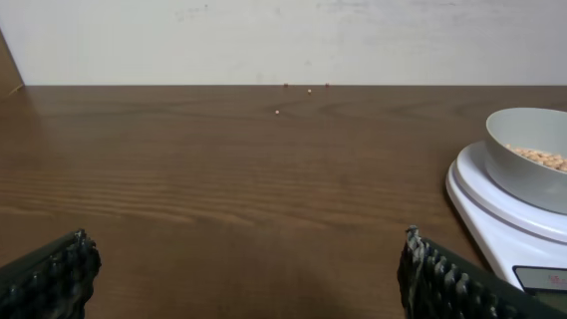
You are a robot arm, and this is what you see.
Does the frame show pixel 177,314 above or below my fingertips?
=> below
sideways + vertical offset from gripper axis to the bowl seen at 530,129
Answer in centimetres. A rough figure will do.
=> right: 28 / down: 6
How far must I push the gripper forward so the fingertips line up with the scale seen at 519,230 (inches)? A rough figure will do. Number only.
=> 5
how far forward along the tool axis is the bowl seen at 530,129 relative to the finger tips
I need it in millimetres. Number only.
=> 226
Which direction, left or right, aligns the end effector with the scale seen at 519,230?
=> right
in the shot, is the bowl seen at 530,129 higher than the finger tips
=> yes
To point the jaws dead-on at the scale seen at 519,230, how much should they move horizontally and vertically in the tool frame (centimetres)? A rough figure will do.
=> right: 23 / down: 12
